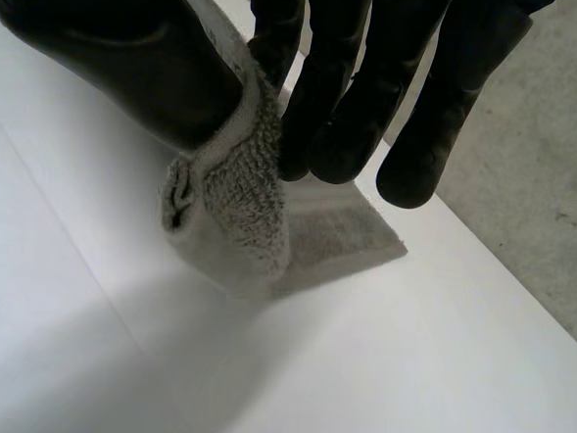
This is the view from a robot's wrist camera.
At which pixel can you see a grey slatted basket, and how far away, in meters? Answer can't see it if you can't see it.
can't see it

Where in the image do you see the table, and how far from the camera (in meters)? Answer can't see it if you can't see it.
(446,372), 0.343 m

